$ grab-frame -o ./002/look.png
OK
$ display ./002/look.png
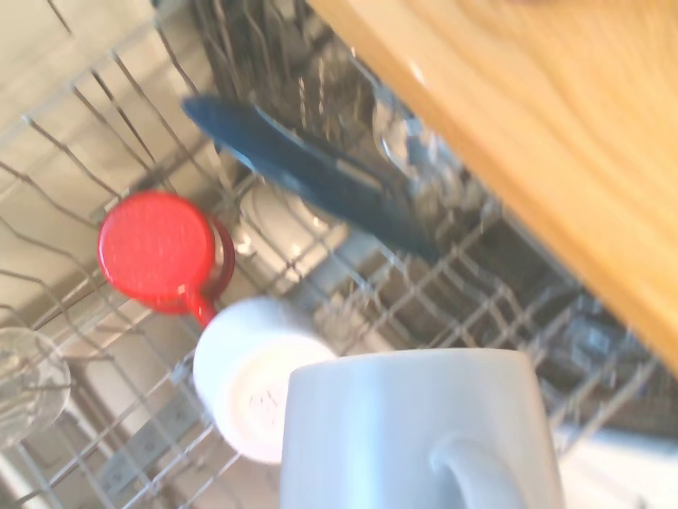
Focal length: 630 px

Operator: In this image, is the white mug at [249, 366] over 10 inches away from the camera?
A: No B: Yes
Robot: B
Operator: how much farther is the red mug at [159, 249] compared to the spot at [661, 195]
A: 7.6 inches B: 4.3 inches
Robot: A
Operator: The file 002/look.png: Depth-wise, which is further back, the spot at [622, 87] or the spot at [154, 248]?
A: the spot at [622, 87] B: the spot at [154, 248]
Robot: B
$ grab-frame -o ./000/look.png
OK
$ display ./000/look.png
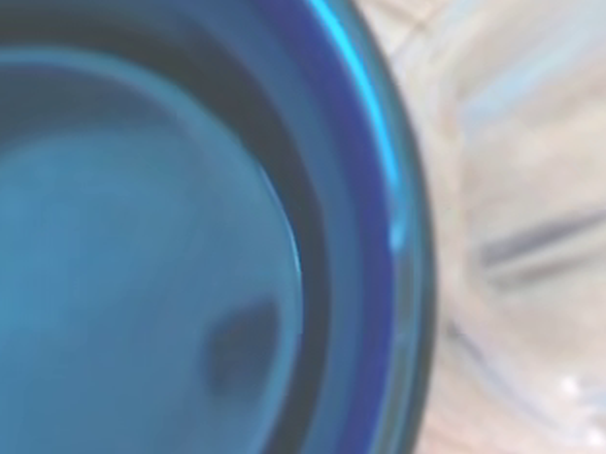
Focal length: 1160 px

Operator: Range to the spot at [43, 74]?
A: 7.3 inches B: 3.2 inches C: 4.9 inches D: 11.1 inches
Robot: A
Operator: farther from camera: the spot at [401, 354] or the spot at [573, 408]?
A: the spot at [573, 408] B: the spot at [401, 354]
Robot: A
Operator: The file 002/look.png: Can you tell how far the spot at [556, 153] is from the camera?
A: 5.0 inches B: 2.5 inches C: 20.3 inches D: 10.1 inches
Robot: D
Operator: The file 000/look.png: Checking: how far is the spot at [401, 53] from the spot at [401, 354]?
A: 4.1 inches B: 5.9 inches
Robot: A
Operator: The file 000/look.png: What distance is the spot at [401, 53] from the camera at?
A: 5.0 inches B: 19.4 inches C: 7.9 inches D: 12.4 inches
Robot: C
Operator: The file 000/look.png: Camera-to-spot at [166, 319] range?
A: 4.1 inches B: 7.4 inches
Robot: B
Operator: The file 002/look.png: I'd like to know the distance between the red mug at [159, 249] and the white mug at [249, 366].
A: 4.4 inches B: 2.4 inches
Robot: A
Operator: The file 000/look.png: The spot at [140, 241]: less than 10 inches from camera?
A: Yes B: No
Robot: A
